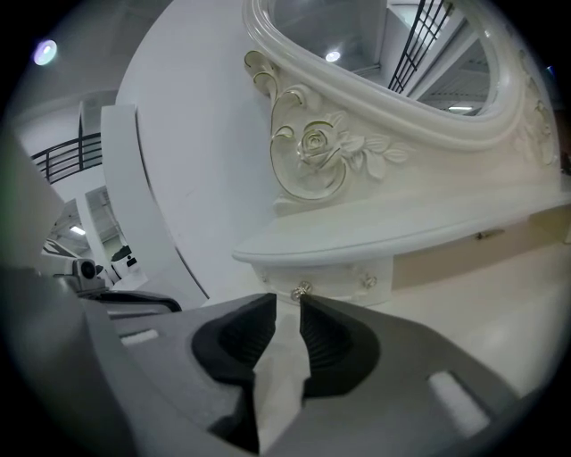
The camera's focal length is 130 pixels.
**Question:** Does pixel x=174, y=273 fall at a range of less than 57 inches from the camera? (yes/no)
**Answer:** Yes.

**Question:** How far does pixel x=174, y=273 sit from pixel x=260, y=257 (inches)? Round it. Don't use digits.
**Answer:** Thirty-five inches.

**Question:** Looking at this photo, what's the depth of pixel x=209, y=266 (inches)? Round it. Don't use digits.
**Answer:** Twenty-three inches.

**Question:** Guess how far pixel x=384, y=129 is from the lens. Report lengths in inches. Round it. Don't use digits.
**Answer:** Five inches.

**Question:** Estimate depth: pixel x=260, y=257. Report lengths in inches. Round it. Don't use digits.
**Answer:** Five inches.

**Question:** Estimate the camera's range to pixel x=304, y=104. Report lengths in inches. Round it. Don't use digits.
**Answer:** Six inches.

**Question:** I'd like the distance from the camera to pixel x=369, y=261. Report lengths in inches. Round it. Don't use digits.
**Answer:** Four inches.

**Question:** Guess how far pixel x=252, y=240 is from the lens. Report lengths in inches. Round it. Don't use digits.
**Answer:** Seven inches.

